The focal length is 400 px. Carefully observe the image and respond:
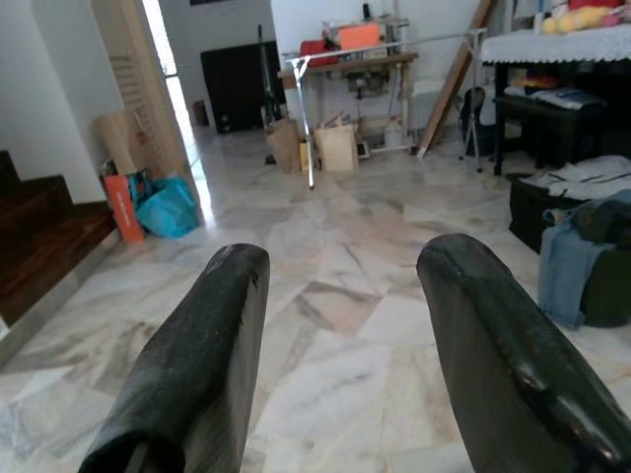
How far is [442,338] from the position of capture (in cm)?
9.1

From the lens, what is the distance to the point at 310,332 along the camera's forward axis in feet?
4.21

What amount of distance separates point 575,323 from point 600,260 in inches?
7.79

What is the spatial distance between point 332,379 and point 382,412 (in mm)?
167

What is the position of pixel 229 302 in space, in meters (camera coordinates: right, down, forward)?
(-0.016, 0.012, 0.071)

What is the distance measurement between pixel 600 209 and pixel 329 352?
86.3cm

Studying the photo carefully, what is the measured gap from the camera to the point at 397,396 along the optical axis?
102.4 centimetres

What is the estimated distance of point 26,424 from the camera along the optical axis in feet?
3.65

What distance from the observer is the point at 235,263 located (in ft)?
0.28

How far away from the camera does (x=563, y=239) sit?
1.07m

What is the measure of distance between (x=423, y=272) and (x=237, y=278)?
0.05m

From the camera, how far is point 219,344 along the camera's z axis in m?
0.06

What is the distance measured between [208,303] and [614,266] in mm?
1233

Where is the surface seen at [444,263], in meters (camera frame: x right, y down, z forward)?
(0.028, 0.006, 0.088)

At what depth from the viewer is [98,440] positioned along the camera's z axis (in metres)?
0.06

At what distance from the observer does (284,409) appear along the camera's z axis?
1034 mm

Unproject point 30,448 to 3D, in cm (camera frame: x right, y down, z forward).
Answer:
(-75.2, 55.3, 103.8)
